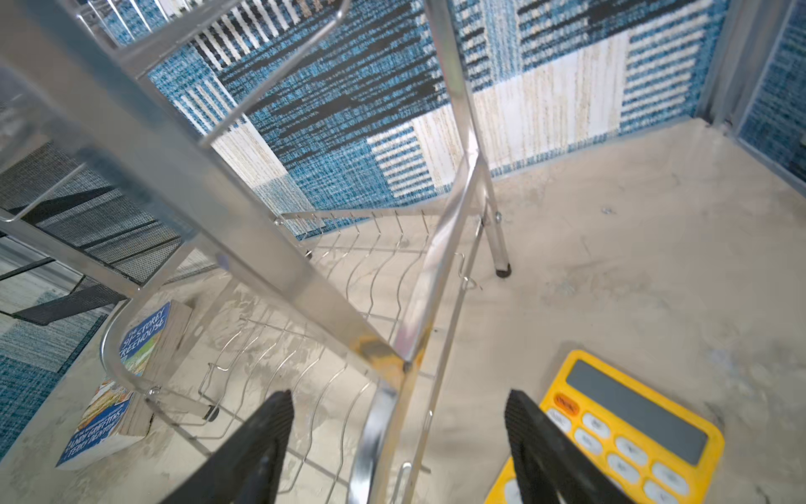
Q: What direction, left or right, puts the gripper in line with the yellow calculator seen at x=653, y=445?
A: Hmm, right.
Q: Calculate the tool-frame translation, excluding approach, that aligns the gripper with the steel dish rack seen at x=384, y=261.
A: It's 16 mm to the left and 106 mm down in the gripper's frame.
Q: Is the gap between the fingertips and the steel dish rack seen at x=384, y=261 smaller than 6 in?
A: no
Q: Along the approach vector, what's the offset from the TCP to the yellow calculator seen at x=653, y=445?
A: Around 43 mm to go.
